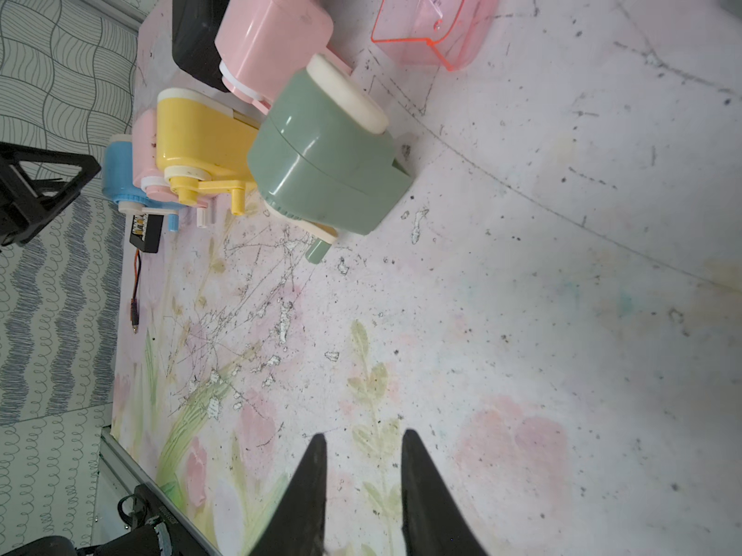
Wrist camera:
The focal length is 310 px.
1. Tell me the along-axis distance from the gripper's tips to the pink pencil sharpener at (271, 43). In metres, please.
0.174
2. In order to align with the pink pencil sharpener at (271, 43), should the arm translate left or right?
left
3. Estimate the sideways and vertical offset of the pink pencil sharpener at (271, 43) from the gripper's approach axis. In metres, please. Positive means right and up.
-0.058, 0.120
